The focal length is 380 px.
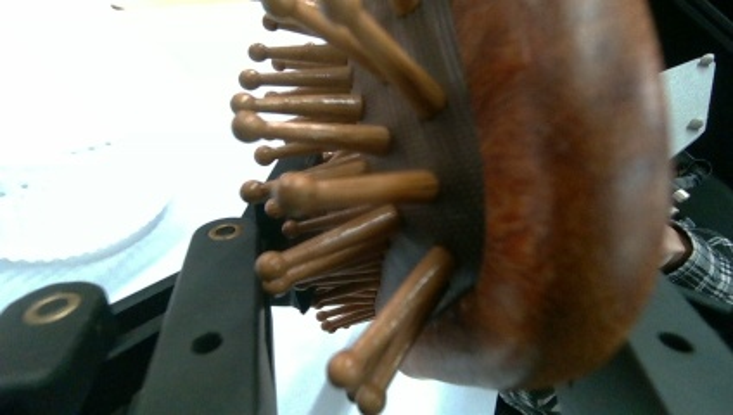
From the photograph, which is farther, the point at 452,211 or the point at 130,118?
the point at 130,118

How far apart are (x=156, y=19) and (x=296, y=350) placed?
1.212 ft

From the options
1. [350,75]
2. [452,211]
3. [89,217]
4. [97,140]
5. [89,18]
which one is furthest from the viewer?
[89,18]

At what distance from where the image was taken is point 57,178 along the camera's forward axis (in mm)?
239

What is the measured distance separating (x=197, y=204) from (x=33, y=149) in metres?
0.10

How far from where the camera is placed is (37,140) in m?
0.25

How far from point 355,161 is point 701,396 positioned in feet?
0.22

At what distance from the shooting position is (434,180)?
0.218 ft

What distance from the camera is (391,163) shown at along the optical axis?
7.7 centimetres

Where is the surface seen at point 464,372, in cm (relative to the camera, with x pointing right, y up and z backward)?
(1.8, -2.9, -6.6)

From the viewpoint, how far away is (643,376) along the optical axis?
5.1cm

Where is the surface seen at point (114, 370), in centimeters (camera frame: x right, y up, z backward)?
(-4.3, -2.8, -6.4)

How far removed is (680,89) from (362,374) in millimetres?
240

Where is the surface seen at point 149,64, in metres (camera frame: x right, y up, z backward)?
(-0.201, 0.132, -0.346)

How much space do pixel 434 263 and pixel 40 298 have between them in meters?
0.07

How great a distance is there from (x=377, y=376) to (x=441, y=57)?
53mm

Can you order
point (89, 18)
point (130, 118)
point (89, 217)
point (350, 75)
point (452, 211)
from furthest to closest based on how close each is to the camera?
point (89, 18) > point (130, 118) > point (89, 217) > point (350, 75) > point (452, 211)

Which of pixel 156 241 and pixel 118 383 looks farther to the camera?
pixel 156 241

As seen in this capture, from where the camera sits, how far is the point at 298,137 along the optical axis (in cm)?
7.4

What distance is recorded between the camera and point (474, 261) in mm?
62

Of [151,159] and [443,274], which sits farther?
[151,159]

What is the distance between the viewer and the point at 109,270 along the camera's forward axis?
222 mm

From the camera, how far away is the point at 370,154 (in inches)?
3.13
